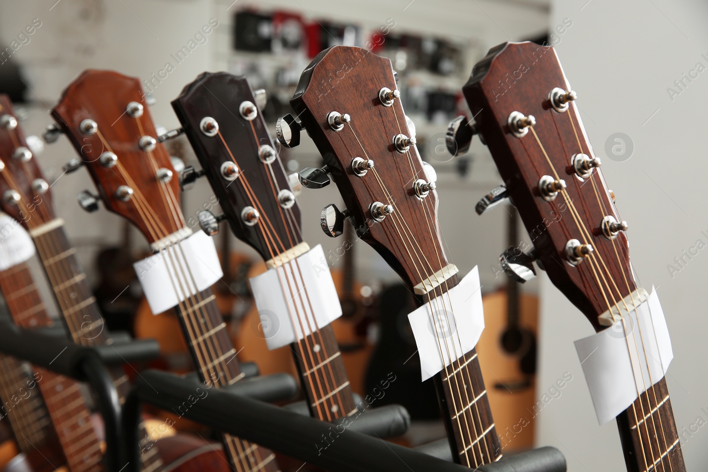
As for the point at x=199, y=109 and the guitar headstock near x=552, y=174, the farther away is the point at x=199, y=109.
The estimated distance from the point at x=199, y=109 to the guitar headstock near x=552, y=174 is twenty-nine centimetres.
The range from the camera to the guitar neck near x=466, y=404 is sixty-two centimetres.
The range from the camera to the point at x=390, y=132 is sixty-two centimetres.
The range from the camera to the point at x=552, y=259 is fifty-nine centimetres.
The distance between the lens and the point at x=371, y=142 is sixty-one centimetres.
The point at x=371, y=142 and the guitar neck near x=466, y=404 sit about nineteen centimetres from each other.
